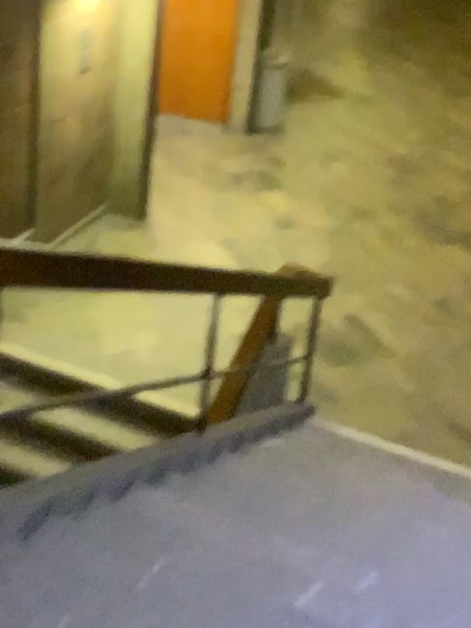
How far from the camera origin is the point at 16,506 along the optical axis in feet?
11.7

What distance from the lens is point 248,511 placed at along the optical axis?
4.36 metres

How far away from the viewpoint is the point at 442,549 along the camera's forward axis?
460cm

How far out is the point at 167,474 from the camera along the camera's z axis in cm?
454

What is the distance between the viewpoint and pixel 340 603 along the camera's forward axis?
3633 mm
